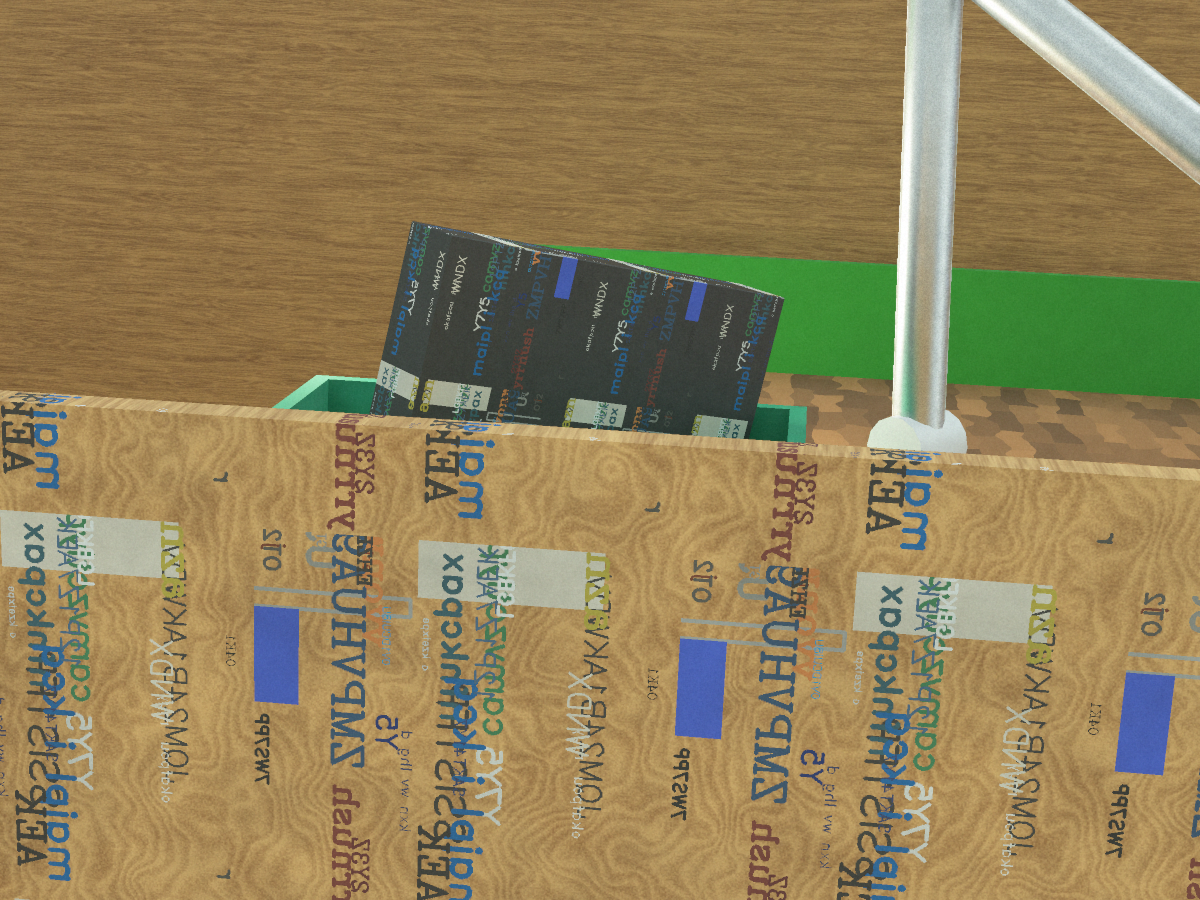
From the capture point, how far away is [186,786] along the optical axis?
0.803m

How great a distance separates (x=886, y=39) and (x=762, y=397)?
1890 millimetres

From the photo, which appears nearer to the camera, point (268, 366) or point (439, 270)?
point (439, 270)

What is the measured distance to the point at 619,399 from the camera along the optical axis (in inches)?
52.92

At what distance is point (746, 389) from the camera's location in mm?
1414

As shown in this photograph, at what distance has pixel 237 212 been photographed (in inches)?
178.34

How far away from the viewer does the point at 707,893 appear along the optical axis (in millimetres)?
787

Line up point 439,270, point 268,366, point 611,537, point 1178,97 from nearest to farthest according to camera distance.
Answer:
1. point 611,537
2. point 439,270
3. point 1178,97
4. point 268,366

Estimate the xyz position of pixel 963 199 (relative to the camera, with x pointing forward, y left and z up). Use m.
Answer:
(4.251, -0.833, 0.574)

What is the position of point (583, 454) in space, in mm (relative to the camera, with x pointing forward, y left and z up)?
(748, 7, -2)

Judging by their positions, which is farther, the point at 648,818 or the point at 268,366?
the point at 268,366

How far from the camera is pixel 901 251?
1507 mm

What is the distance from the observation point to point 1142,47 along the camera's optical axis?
4115 mm

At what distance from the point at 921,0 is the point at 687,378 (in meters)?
0.363

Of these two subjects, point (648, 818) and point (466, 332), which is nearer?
point (648, 818)

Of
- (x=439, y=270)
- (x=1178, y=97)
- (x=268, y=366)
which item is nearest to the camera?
(x=439, y=270)

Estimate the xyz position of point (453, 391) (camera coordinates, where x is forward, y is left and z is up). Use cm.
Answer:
(125.8, 9.9, 4.0)

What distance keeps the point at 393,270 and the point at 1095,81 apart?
10.656ft

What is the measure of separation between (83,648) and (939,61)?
91.6 centimetres

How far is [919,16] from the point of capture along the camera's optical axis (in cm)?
146.1

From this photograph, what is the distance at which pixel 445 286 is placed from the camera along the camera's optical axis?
1.231 metres

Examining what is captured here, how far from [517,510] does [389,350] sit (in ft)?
1.756

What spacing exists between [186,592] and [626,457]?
0.197 m
